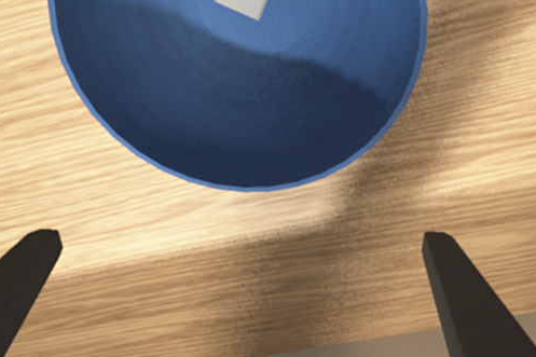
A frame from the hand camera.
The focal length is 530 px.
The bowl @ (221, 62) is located 23 centimetres from the end effector's fingertips.
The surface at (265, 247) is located 30 centimetres from the end effector's fingertips.
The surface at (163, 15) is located 23 centimetres from the end effector's fingertips.
